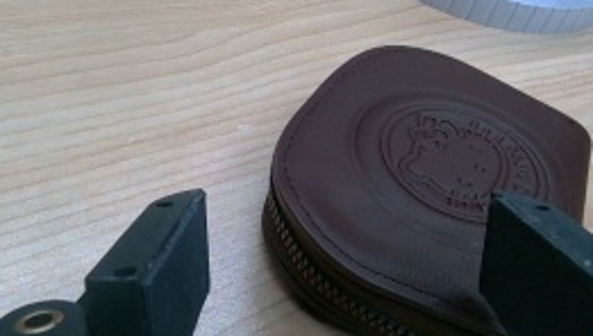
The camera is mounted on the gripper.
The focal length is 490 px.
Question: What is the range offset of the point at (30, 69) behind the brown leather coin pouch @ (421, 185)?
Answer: Around 4.2 centimeters

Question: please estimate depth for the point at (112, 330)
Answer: Around 6.8 centimeters

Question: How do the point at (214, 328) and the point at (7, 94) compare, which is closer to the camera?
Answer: The point at (214, 328)

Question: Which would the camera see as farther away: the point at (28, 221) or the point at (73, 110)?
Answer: The point at (73, 110)

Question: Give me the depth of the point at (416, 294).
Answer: Around 10.9 centimeters

